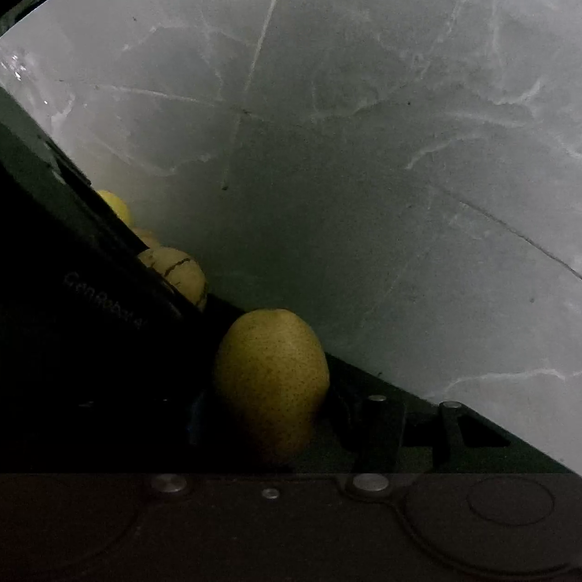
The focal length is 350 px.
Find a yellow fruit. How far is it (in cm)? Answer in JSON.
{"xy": [270, 375], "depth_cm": 11.9}
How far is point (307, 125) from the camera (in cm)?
17.3
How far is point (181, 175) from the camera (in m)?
0.219
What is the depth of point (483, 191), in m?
0.149
